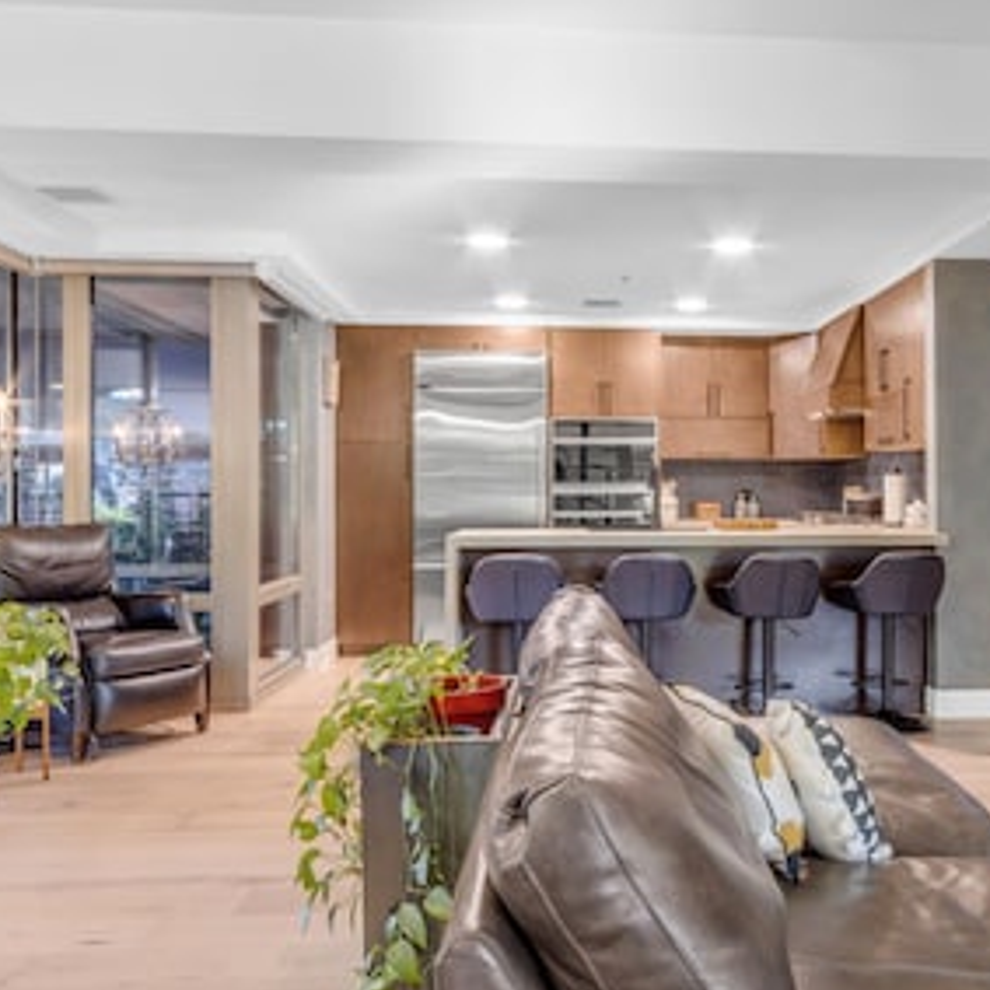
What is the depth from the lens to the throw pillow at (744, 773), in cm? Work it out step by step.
Edges: (686, 685), (798, 878)
Physical size across the line of sight ≈ 41.8 cm
Apparent size = √((798 - 686)² + (878 - 685)²) = 223 px
Focal length ≈ 1080 px
Depth = focal length × physical size / apparent size = 1080 × 41.8 / 223 = 202.4 cm
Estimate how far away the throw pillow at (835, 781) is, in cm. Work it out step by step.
Edges: (794, 699), (858, 864)
Physical size across the line of sight ≈ 34.3 cm
Apparent size = √((858 - 794)² + (864 - 699)²) = 177 px
Depth = focal length × physical size / apparent size = 1080 × 34.3 / 177 = 209.3 cm
